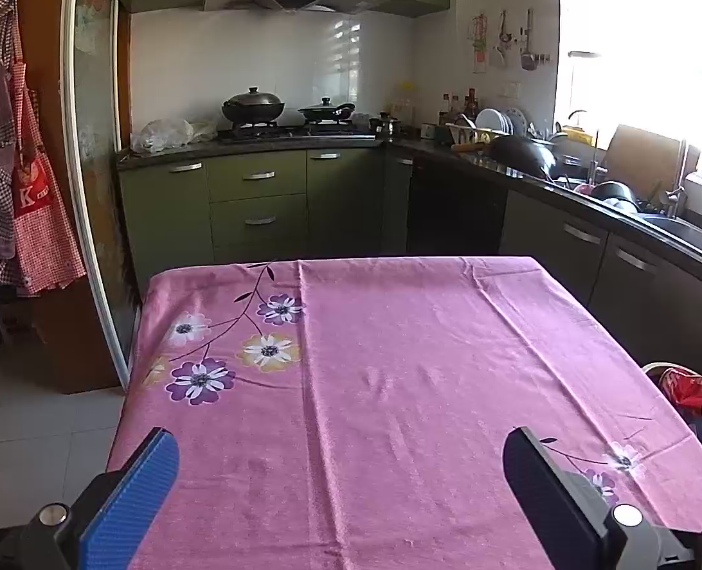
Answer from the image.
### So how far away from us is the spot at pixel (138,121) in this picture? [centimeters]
181.6cm

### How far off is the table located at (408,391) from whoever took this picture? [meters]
0.374m

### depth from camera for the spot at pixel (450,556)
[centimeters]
21.7cm

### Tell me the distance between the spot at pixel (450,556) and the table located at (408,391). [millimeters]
177mm

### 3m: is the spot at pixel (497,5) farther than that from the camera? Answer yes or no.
No

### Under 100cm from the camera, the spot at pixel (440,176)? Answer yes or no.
No

